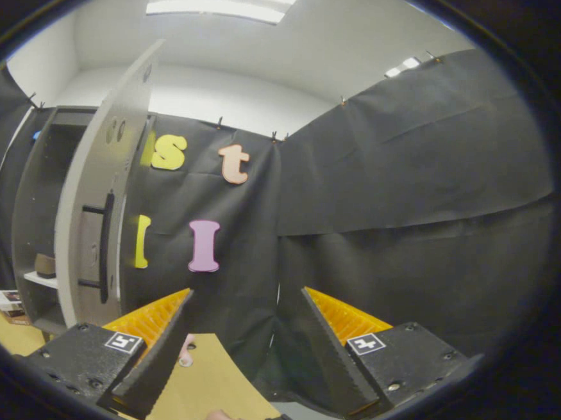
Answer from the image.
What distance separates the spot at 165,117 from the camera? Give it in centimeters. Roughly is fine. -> 102 cm
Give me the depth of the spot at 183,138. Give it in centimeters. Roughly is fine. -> 106 cm
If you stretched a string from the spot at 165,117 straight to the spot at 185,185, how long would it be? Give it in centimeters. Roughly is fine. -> 54 cm
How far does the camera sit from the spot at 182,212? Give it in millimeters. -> 994 mm
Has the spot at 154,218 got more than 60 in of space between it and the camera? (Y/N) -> N
